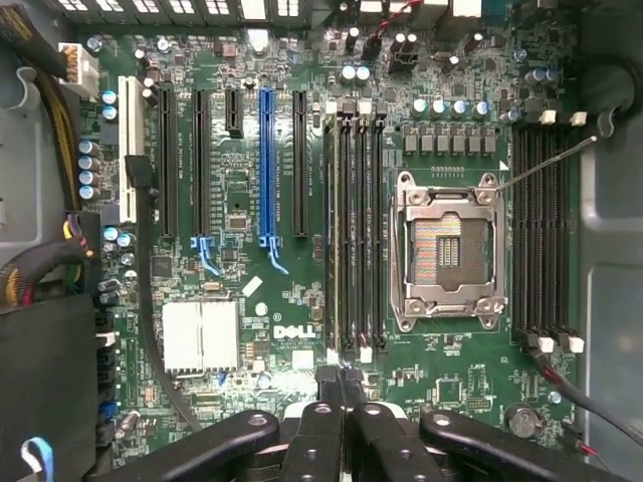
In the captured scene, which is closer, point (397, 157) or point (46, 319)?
point (46, 319)

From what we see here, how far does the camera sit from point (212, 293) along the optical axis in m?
0.250

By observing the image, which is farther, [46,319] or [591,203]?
[591,203]

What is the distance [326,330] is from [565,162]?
0.194 metres

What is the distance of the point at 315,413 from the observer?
10.7 centimetres

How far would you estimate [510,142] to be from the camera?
0.854 feet

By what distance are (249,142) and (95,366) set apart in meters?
0.160

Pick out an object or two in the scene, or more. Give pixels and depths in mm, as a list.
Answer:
- green motherboard (290, 301): 252 mm
- open processor socket (447, 252): 257 mm
- silver heatsink (201, 333): 242 mm

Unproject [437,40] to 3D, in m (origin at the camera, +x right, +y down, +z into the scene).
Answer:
(0.076, -0.134, 0.256)

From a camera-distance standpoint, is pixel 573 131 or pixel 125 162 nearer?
pixel 125 162

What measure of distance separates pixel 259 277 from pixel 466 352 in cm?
14.5

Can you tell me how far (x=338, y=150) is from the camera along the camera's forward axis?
250 millimetres

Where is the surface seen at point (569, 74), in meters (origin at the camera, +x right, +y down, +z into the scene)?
(0.167, -0.115, 0.263)

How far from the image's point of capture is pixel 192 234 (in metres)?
0.248

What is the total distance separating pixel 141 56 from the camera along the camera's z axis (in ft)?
0.765

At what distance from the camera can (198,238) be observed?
0.234m

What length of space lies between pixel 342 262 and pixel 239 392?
105mm

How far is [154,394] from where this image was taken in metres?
0.249
